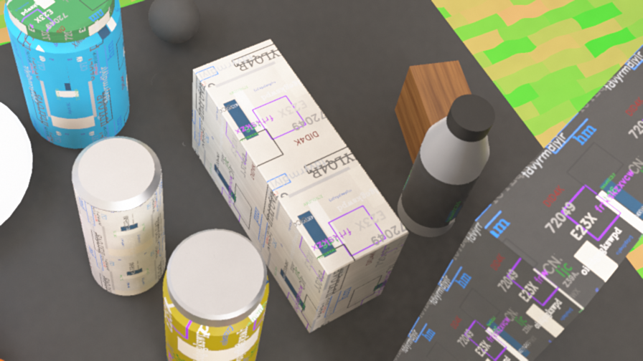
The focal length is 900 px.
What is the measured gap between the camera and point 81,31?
0.58 metres

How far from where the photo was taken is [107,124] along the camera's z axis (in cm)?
68.2

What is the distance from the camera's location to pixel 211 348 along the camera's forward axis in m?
0.53

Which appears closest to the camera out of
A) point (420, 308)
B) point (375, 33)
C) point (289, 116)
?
point (289, 116)

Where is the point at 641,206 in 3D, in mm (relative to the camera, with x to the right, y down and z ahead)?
(135, 11, 378)

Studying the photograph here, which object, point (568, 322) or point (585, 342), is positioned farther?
point (585, 342)

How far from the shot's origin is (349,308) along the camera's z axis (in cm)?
65.1

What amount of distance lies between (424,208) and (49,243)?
27.6cm

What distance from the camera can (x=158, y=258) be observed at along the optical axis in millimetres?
618

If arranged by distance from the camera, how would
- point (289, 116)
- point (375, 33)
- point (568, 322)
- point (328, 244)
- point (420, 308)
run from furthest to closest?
point (375, 33) > point (420, 308) > point (289, 116) > point (328, 244) > point (568, 322)

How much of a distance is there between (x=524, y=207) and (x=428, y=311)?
95mm

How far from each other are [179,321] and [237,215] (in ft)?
0.59

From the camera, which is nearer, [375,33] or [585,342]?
[585,342]

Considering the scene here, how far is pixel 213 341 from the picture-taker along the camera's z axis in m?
0.52

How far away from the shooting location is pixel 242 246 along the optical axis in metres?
0.52

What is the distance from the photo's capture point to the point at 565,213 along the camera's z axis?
372 millimetres

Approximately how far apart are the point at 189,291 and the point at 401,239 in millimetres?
155

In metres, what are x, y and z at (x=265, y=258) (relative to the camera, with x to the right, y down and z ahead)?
(-0.041, 0.057, 0.662)

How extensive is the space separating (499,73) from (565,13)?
25.6 cm

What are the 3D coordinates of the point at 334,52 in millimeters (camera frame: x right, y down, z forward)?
(12, -111, 780)

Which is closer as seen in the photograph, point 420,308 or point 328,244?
point 328,244

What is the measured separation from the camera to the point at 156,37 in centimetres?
76.4

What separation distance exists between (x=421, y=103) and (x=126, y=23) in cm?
26.6
